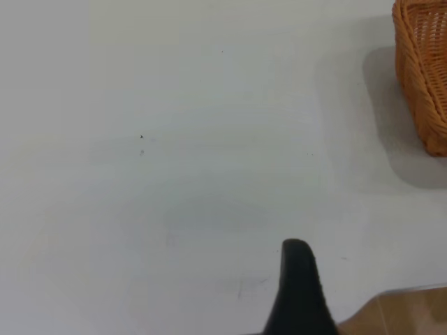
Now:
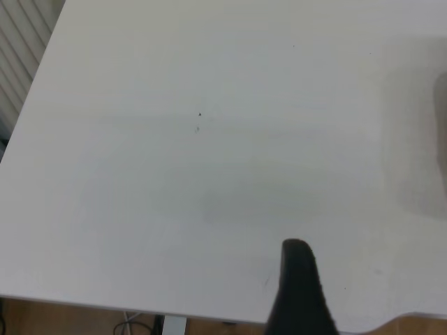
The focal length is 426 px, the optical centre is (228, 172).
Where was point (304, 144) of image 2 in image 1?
[251, 147]
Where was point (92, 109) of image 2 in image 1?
[27, 152]
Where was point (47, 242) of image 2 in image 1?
[5, 302]
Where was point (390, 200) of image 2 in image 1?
[343, 185]
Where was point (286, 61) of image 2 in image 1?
[217, 67]
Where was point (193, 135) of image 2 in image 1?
[139, 158]
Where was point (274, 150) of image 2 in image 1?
[223, 158]
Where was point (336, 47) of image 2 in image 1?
[263, 44]
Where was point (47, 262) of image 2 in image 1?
[9, 323]
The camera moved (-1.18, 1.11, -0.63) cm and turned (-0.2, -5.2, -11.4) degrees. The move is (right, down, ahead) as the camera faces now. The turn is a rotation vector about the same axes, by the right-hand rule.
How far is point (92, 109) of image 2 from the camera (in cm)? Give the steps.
Same point in image 1: (27, 152)
Lens distortion: small
With the camera's turn undone = (27, 152) rotated by (0.2, 5.2, 11.4) degrees = (80, 117)
Disparity in x = 80 - 92 = -12 px
Pixels from centre = 80 - 228 = -148 px
Depth = (focal length × move right - pixels from centre × move ahead) / disparity = (426 × (-1.18) - (-148) × (-0.63)) / (-12) = (-502.68 - 93.24) / (-12) = -595.92 / (-12) = 49.7 cm
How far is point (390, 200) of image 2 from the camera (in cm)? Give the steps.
Same point in image 1: (343, 185)
Lens distortion: small
With the camera's turn undone = (343, 185) rotated by (0.2, 5.2, 11.4) degrees = (380, 211)
Disparity in y = 211 - 200 = 11 px
Pixels from centre = 211 - 172 = 39 px
Depth = (focal length × move down - pixels from centre × move ahead) / disparity = (426 × 1.11 - 39 × (-0.63)) / 11 = (472.86 - (-24.57)) / 11 = 497.43 / 11 = 45.2 cm
